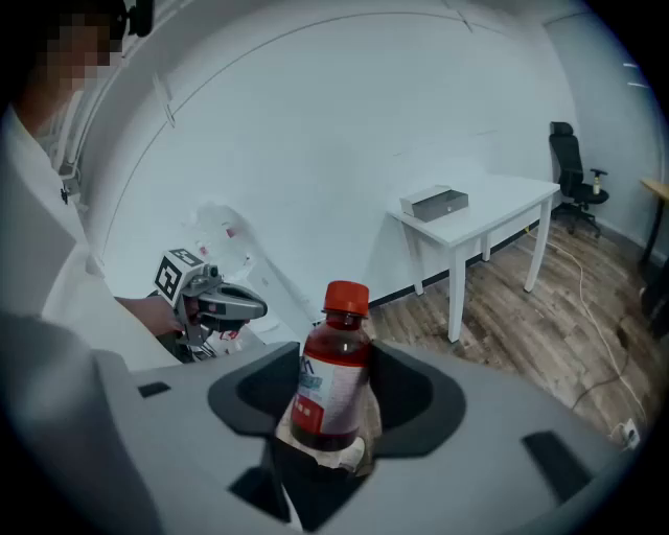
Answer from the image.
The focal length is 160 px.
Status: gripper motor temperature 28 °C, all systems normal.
[request] Give me the range from the camera to the small bottle located at (332, 381). Report lengths in mm.
[reply] 88
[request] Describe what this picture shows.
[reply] A gripper holds a small bottle of dark red liquid in a white-walled room with a wooden floor, while a person on the left holds another gripper device.
[request] Which object, the surface at (455, 225) or the surface at (324, 345), has more distance to the camera?
[reply] surface at (455, 225)
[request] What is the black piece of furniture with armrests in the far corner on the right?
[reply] An office chair
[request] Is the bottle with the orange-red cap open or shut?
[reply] It is shut, with its cap on.
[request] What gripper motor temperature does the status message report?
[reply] The gripper motor temperature is 28 °C.
